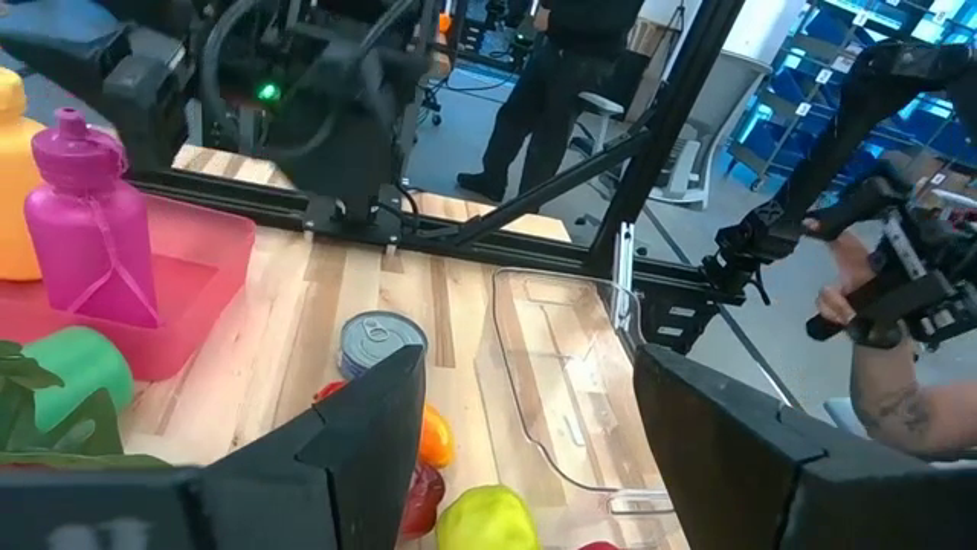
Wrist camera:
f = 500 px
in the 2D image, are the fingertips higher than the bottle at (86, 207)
no
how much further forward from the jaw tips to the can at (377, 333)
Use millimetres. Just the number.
344
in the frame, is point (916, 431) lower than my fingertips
yes
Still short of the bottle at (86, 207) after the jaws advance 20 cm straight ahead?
yes
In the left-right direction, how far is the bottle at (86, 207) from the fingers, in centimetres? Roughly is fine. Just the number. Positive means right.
-30
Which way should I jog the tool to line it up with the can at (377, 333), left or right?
left
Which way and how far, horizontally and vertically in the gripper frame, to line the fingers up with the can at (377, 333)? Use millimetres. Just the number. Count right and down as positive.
[-124, 161]
